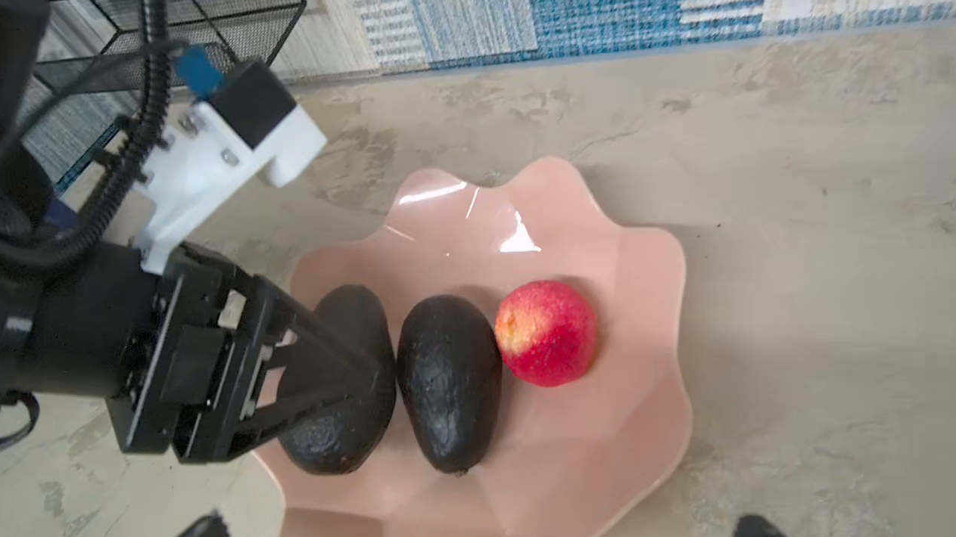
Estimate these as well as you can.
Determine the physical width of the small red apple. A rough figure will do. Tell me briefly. 2 inches
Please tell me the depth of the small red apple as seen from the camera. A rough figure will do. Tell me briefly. Close to 11 inches.
